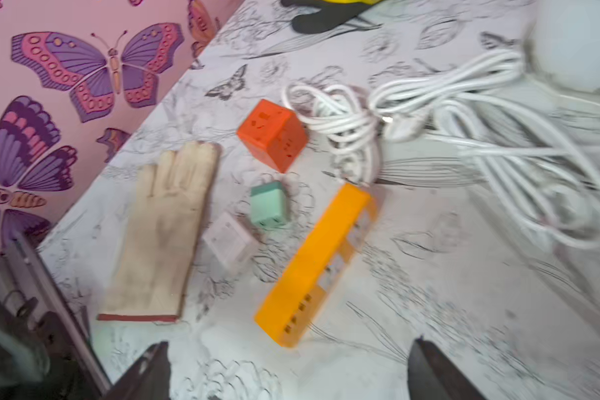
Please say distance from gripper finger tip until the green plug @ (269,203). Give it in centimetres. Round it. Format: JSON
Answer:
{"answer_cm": 31}
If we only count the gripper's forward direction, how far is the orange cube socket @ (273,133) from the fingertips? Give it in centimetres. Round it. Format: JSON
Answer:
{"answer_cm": 32}
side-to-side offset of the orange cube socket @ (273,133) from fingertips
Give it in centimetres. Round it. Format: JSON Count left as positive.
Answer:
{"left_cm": 2}
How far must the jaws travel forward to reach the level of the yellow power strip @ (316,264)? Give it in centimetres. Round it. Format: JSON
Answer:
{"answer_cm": 19}
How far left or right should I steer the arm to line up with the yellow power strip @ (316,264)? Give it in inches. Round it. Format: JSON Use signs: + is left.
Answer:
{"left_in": -1}
